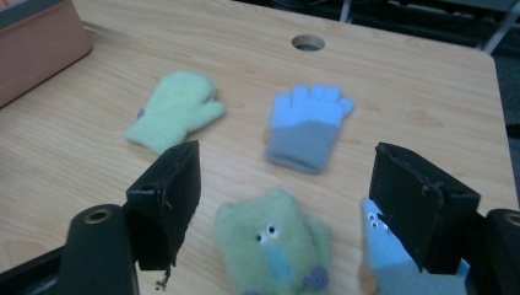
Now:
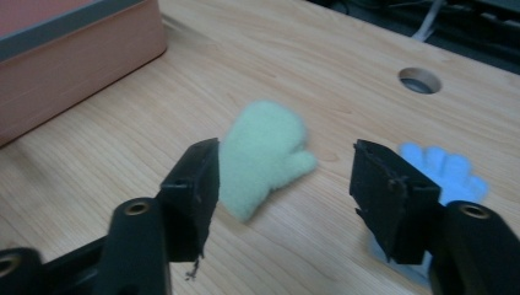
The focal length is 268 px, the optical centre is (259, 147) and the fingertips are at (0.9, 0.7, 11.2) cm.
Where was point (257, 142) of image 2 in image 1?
[173, 101]
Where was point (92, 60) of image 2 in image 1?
[18, 60]
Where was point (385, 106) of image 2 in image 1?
[281, 64]
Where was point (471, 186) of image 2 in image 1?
[340, 104]
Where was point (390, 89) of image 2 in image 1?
[285, 52]
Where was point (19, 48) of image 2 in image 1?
out of view
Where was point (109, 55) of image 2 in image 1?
[35, 55]
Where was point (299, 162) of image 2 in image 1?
[210, 110]
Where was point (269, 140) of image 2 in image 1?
[183, 97]
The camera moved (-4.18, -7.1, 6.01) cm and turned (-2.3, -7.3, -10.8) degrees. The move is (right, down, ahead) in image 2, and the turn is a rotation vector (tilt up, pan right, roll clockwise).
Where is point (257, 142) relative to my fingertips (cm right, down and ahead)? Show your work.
Match in image 1: (173, 101)
Lens distortion: small
Without the rotation = (173, 101) rotated by (2.3, 7.3, 10.8) degrees = (219, 80)
Parallax in y = 80 - 142 = -62 px
Pixels from centre = 80 - 147 = -67 px
Depth = (focal length * move down - pixels from centre * move ahead) / parallax = (268 * (-7.1) - (-67) * 6.01) / (-62) = (-1902.8 - (-402.67)) / (-62) = -1500.13 / (-62) = 24.2 cm
Right of the camera = (x - centre x) * depth / focal length = (257 - 259) * 24.2 / 268 = -0.2 cm
Down from the camera = (y - centre y) * depth / focal length = (142 - 147) * 24.2 / 268 = -0.5 cm
Offset = (right, down, depth) - fingertips = (-0.2, -0.5, 24.2) - (0.9, 0.7, 11.2) = (-1.1, -1.2, 13.0) cm
Between the fingers? no
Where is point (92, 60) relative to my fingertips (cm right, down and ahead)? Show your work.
Match in image 1: (18, 60)
Lens distortion: small
Without the rotation = (18, 60) rotated by (2.3, 7.3, 10.8) degrees = (89, 19)
Parallax in y = 19 - 60 = -41 px
Pixels from centre = 19 - 147 = -128 px
Depth = (focal length * move down - pixels from centre * move ahead) / parallax = (268 * (-7.1) - (-128) * 6.01) / (-41) = (-1902.8 - (-769.28)) / (-41) = -1133.52 / (-41) = 27.6 cm
Right of the camera ≈ -17.4 cm
Down from the camera ≈ -9.0 cm
Offset = (right, down, depth) - fingertips = (-17.4, -9.0, 27.6) - (0.9, 0.7, 11.2) = (-18.3, -9.7, 16.4) cm
Between the fingers? no
